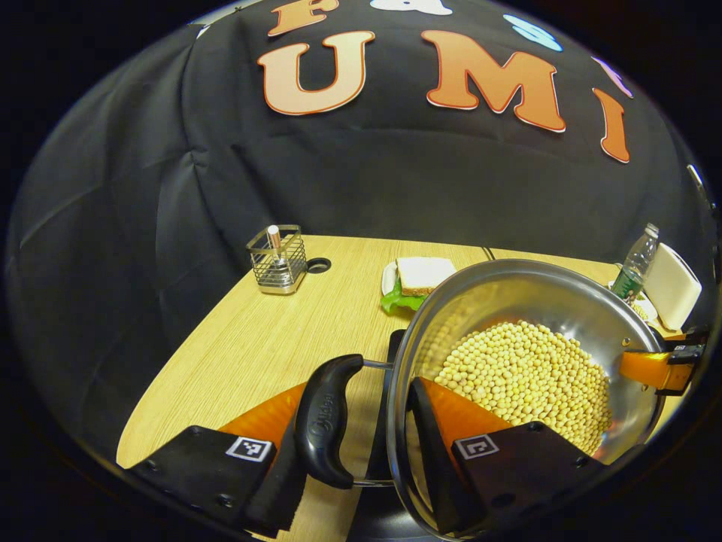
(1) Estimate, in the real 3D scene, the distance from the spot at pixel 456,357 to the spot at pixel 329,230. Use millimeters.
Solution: 511 mm
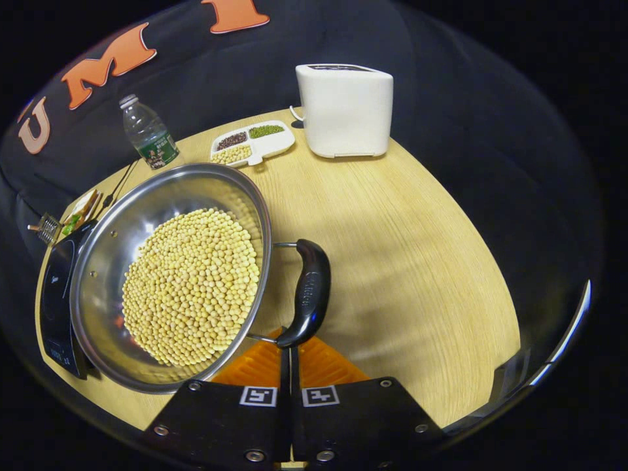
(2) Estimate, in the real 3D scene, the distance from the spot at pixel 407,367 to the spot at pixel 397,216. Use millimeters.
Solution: 168 mm
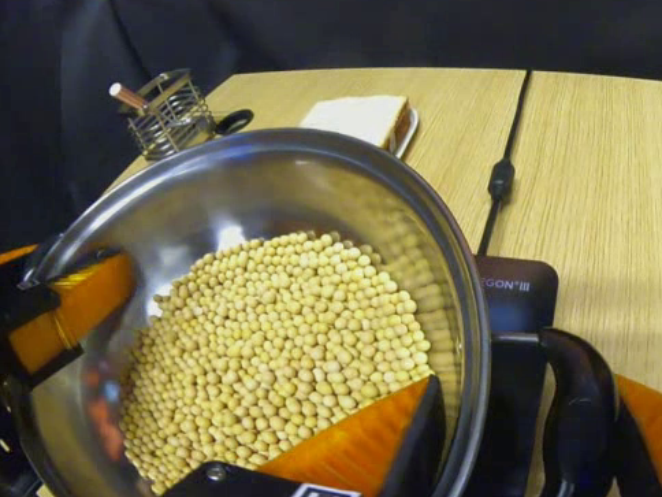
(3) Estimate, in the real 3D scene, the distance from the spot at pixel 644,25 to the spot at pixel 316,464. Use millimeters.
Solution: 546 mm
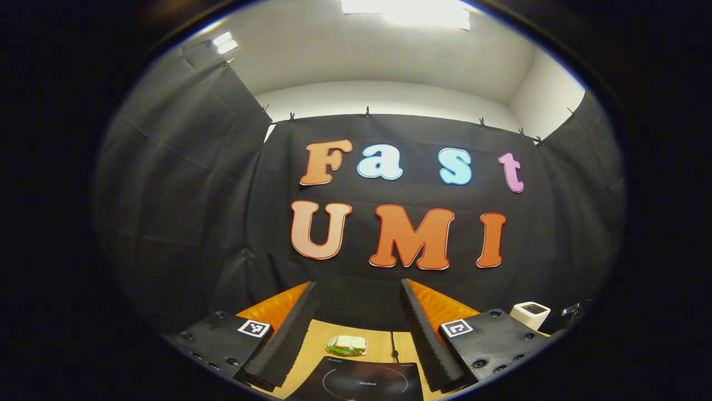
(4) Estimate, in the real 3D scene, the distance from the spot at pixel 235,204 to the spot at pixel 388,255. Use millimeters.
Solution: 761 mm
